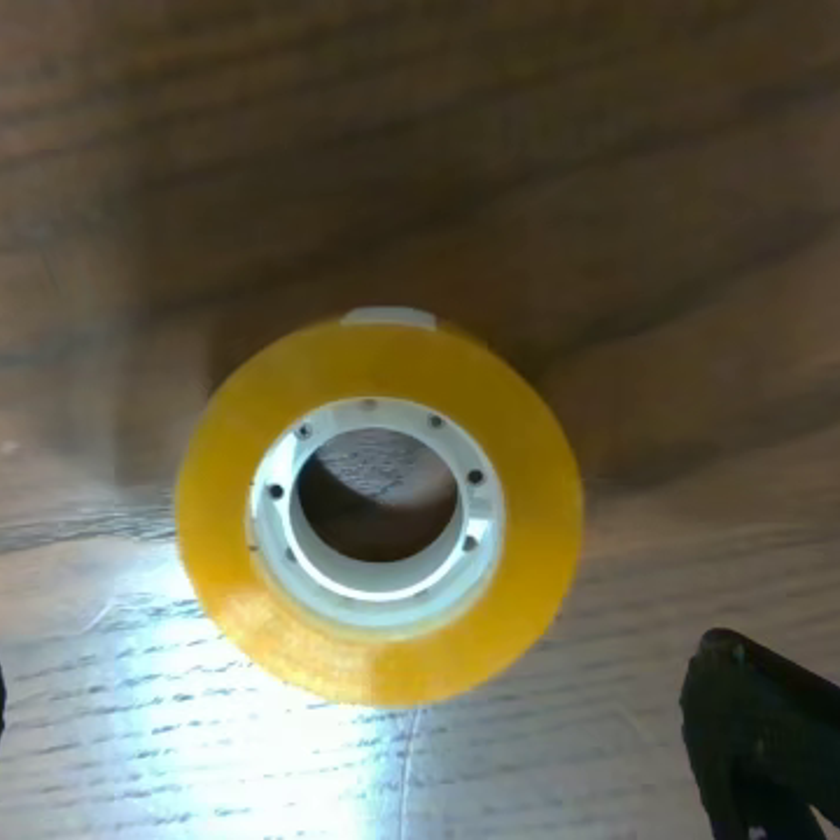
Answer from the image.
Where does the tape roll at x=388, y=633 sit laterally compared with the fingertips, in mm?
8 right
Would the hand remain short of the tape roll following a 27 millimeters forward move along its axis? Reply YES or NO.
NO
